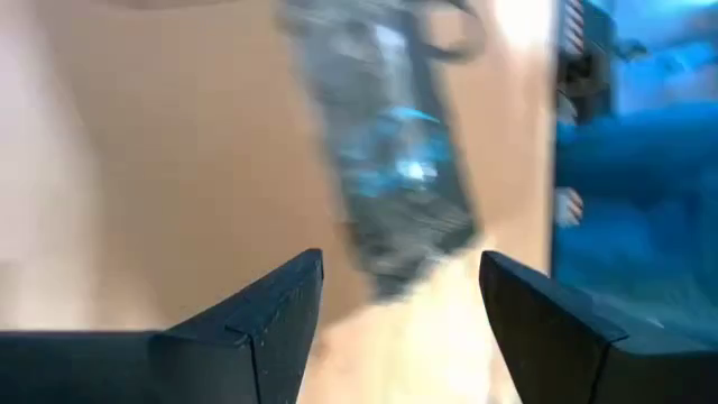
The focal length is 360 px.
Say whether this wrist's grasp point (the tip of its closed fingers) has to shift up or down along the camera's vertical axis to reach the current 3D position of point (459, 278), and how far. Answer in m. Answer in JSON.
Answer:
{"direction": "down", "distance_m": 0.047}

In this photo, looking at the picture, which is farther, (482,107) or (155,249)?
(482,107)

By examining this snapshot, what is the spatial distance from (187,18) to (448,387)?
13.41 inches

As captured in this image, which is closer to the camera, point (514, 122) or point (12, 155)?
point (12, 155)

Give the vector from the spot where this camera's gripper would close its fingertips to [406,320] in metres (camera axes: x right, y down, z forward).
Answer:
(0.026, 0.074, 0.184)

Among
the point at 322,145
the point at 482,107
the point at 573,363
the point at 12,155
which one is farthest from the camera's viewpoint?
the point at 482,107

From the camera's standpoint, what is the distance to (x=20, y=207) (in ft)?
0.548

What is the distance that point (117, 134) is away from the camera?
0.187 meters

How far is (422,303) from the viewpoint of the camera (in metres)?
0.303

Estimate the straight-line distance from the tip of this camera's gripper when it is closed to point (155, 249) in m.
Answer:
0.151

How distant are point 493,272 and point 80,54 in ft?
0.704

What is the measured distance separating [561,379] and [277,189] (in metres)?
0.196

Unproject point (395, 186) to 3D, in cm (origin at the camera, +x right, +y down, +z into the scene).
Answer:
(2.6, -1.5, 28.8)

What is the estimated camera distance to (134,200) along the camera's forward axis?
191 mm

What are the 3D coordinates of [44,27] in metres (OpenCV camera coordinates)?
(-0.151, -0.085, 0.171)

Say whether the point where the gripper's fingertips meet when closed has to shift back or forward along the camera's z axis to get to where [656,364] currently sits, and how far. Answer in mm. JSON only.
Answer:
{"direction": "back", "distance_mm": 62}

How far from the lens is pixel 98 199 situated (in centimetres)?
18.3

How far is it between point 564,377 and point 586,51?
1.453ft

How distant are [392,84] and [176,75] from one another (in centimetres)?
15.4

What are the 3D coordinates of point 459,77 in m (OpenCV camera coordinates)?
(0.088, -0.116, 0.328)

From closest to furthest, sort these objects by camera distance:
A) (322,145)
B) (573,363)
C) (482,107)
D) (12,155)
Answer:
(573,363) < (12,155) < (322,145) < (482,107)

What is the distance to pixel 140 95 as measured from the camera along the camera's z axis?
19.3cm

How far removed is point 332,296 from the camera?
257 mm

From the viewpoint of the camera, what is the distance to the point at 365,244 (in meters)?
0.272

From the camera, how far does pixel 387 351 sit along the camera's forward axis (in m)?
0.283

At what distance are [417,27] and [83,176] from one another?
0.259 metres

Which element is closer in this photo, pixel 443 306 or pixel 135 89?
pixel 135 89
